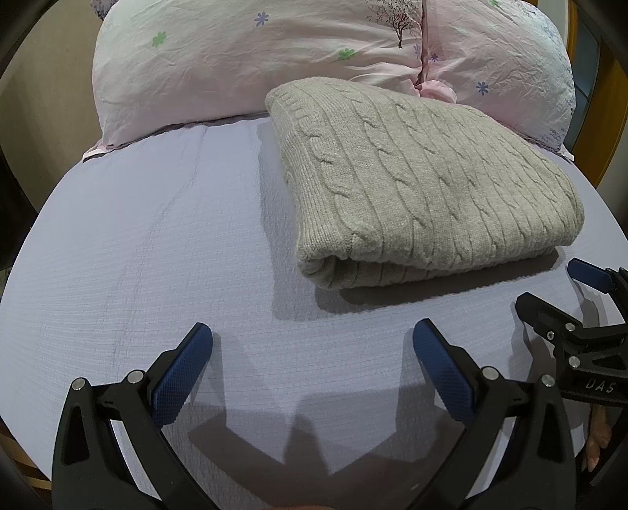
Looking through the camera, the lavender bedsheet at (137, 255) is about 13.4 cm away.
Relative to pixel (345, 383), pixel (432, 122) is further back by 2.9 cm.
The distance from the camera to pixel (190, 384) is 7.8 cm.
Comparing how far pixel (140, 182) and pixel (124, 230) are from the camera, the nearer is pixel (124, 230).
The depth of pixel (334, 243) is 8.6 cm.
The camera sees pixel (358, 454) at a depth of 7.5 cm.
